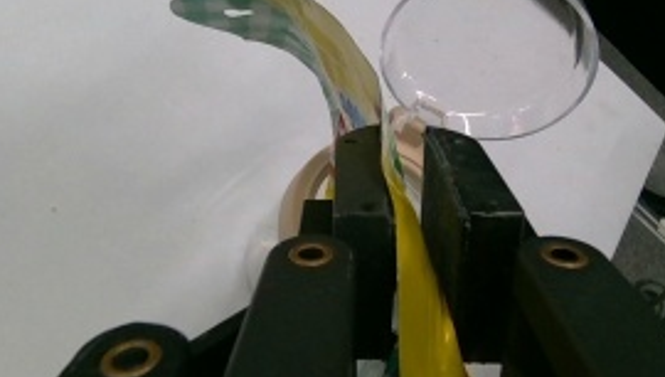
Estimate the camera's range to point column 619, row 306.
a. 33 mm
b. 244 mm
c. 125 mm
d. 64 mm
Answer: d. 64 mm
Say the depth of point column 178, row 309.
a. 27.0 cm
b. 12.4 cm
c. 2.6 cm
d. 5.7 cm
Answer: a. 27.0 cm
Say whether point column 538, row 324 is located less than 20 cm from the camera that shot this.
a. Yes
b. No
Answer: a. Yes
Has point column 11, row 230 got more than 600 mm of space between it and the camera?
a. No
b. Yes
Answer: a. No
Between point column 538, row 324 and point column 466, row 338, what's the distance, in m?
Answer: 0.019 m
